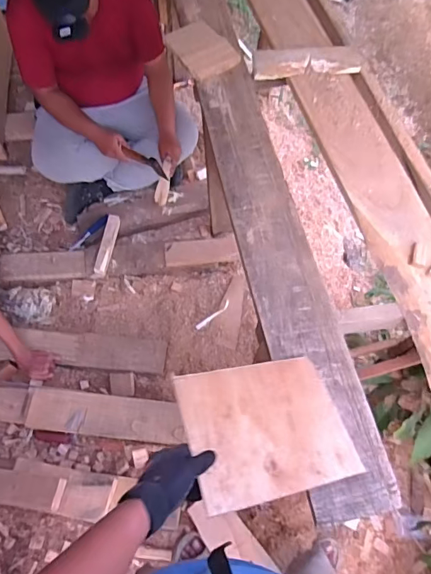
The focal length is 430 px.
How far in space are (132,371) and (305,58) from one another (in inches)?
42.35

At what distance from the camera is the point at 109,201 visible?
1.762 metres

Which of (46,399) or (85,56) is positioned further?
(85,56)

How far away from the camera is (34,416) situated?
1309mm

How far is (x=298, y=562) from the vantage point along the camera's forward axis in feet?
4.053

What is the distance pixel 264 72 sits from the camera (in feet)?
3.818

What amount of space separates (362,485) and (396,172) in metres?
0.726

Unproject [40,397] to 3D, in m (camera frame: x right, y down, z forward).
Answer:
(-0.535, 0.337, 1.322)

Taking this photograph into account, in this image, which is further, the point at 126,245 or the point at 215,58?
the point at 126,245

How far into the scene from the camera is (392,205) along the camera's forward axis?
3.369 feet

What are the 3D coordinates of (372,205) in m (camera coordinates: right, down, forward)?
(0.369, -0.192, 1.022)

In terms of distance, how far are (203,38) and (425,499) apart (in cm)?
155.4

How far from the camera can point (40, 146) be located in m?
1.586

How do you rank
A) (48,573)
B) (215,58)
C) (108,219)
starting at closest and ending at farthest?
(48,573) < (215,58) < (108,219)

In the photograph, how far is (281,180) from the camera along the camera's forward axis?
1.030 metres

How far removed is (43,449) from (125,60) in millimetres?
1342

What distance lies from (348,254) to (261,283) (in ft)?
4.567

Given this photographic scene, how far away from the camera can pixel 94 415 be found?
1.293 m

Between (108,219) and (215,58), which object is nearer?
(215,58)

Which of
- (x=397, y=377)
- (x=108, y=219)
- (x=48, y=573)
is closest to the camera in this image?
(x=48, y=573)

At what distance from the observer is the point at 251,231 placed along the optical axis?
97.4 centimetres

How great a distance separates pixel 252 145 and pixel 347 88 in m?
0.333

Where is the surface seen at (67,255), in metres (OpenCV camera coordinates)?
(-0.534, -0.113, 1.568)
